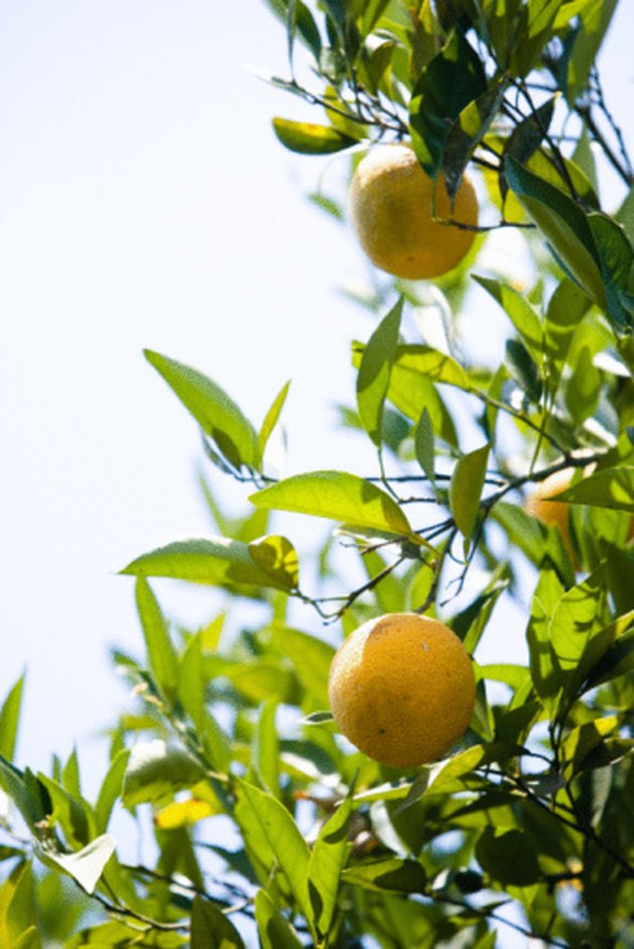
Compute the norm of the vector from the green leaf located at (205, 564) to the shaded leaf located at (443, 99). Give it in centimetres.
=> 26.0 centimetres.
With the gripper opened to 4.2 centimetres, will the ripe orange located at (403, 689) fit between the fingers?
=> No.
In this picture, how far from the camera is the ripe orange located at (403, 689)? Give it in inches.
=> 33.9 inches.
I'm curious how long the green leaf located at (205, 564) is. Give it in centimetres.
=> 8.1 centimetres.
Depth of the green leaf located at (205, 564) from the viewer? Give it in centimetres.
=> 94.4 centimetres.
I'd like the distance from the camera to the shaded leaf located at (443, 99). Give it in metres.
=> 0.900 metres.
